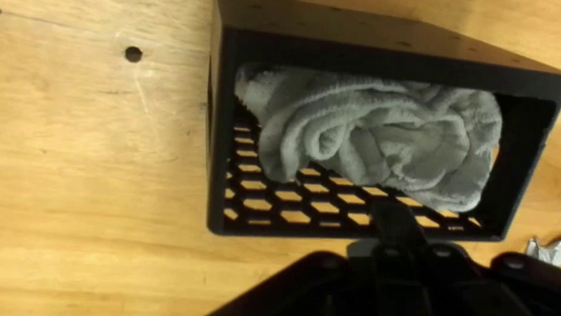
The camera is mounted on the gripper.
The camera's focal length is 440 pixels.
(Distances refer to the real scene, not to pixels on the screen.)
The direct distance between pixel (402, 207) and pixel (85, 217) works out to 23 centimetres.
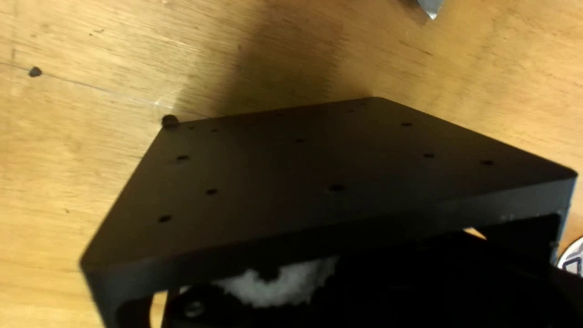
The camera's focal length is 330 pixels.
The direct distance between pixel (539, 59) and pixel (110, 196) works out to 30 centimetres.
